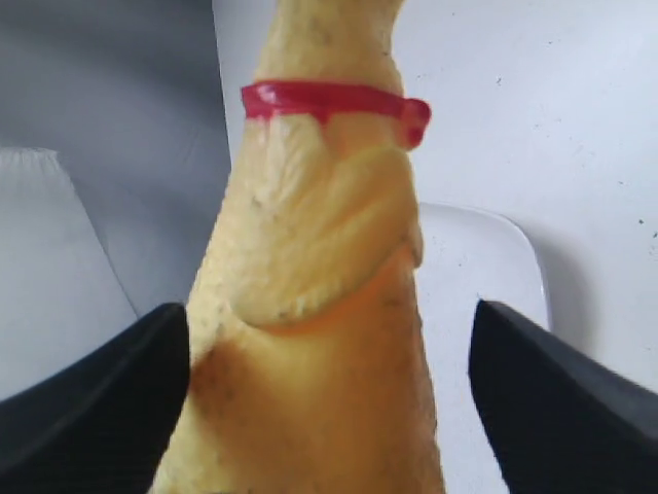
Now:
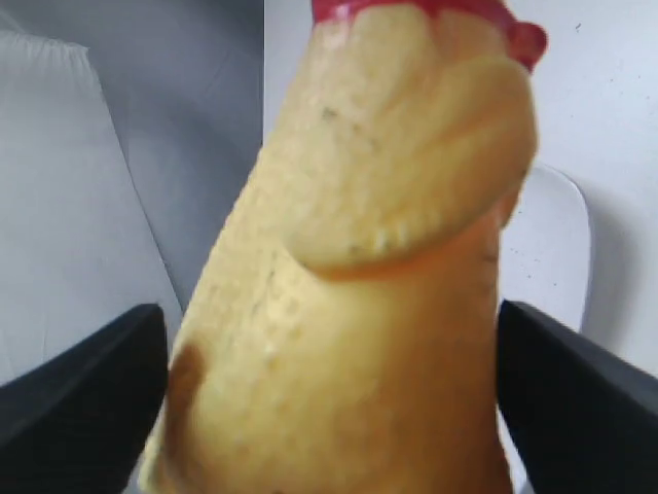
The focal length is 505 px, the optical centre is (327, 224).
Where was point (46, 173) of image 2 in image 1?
[26, 277]
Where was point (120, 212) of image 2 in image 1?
[104, 304]
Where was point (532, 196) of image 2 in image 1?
[485, 241]
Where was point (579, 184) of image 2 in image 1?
[522, 226]
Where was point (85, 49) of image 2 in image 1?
[54, 153]
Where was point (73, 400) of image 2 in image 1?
on the gripper
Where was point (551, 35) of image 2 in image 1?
[477, 90]
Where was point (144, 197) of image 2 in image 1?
[127, 285]
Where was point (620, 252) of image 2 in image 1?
[574, 286]
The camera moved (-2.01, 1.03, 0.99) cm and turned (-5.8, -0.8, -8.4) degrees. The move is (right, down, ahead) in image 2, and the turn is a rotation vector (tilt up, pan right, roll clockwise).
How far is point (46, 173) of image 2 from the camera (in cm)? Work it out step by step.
Same point in image 1: (26, 277)
Lens distortion: small
Corrected for the turn = (26, 277) rotated by (5.8, 0.8, 8.4) degrees = (35, 182)
Disparity in x = 35 − 46 = -11 px
Pixels from centre = 35 − 327 = -292 px
Depth = (focal length × move right − pixels from centre × move ahead) / disparity = (505 × (-2.01) − (-292) × 0.99) / (-11) = (-1015.05 − (-289.08)) / (-11) = -725.97 / (-11) = 66.0 cm
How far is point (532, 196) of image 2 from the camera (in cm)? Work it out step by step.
Same point in image 1: (485, 241)
Lens distortion: small
Corrected for the turn = (485, 241) rotated by (5.8, 0.8, 8.4) degrees = (492, 214)
Disparity in x = 492 − 532 = -40 px
Pixels from centre = 492 − 327 = 165 px
Depth = (focal length × move right − pixels from centre × move ahead) / disparity = (505 × (-2.01) − 165 × 0.99) / (-40) = (-1015.05 − 163.35) / (-40) = -1178.4 / (-40) = 29.5 cm
